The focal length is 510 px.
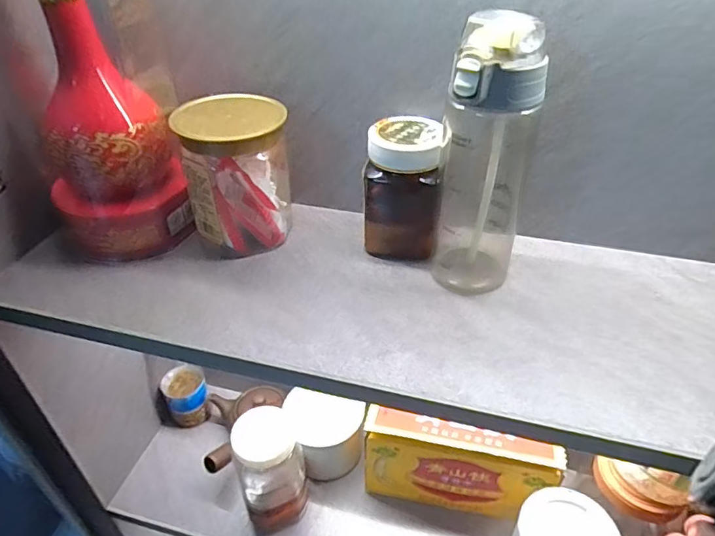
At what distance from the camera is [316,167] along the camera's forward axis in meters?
0.527

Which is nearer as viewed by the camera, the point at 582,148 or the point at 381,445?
the point at 582,148

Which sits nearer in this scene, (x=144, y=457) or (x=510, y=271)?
(x=510, y=271)

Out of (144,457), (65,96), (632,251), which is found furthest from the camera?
(144,457)

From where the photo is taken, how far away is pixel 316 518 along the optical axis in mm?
662

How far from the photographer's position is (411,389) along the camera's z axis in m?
0.364

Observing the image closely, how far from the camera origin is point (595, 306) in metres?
0.425

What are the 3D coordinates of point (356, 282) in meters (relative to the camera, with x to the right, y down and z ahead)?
(-0.001, 0.013, 0.454)

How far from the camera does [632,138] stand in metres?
0.428

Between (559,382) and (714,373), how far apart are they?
0.113 metres

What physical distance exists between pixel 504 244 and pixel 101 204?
371 millimetres

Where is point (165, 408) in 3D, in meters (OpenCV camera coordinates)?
(-0.285, 0.209, 0.758)

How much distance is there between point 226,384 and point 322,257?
1.328 feet

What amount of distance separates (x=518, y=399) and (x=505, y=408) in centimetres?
1.3

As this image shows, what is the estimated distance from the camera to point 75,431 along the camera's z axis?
604mm

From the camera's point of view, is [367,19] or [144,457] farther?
[144,457]

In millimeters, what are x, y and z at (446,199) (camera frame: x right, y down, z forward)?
(73, -56, 417)

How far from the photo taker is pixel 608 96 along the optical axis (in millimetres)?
412

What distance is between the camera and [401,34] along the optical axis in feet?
1.405

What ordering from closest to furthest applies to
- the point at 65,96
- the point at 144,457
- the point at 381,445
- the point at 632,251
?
the point at 65,96 → the point at 632,251 → the point at 381,445 → the point at 144,457

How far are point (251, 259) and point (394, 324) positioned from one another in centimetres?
15.8

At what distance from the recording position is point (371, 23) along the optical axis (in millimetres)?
431

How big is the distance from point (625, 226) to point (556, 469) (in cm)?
28.4
